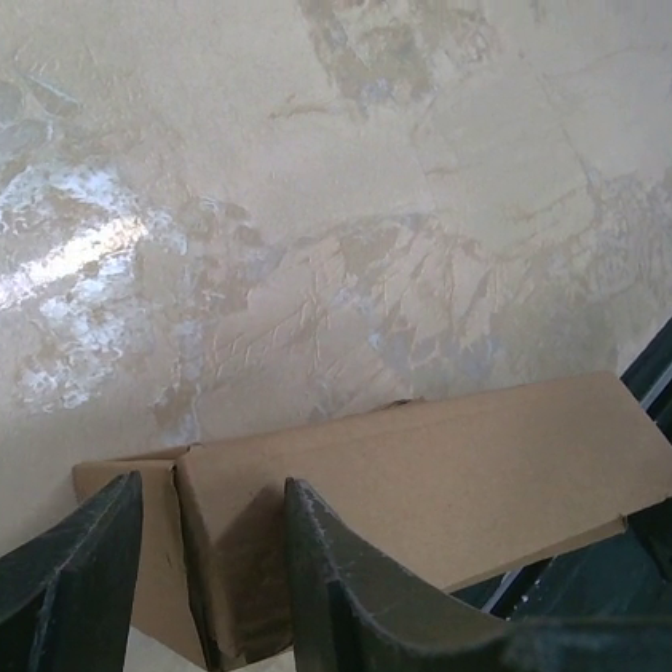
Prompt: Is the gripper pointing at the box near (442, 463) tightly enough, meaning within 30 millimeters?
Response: No.

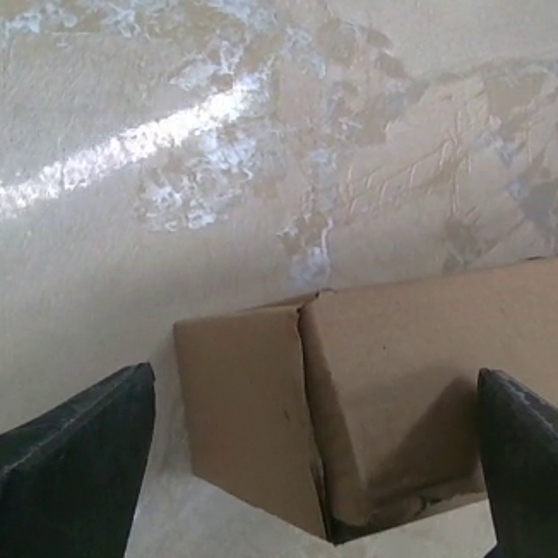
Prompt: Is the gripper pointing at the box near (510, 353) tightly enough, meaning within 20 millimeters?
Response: No.

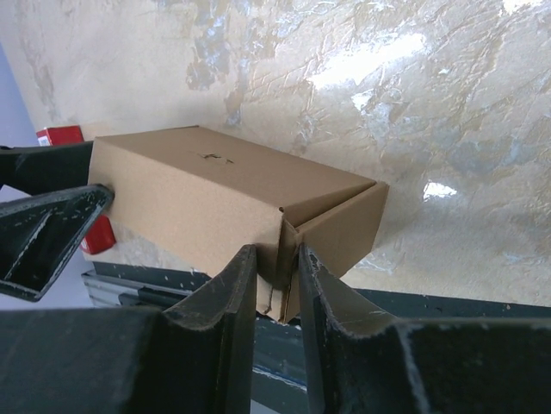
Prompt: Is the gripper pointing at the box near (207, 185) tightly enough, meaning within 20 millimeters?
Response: No.

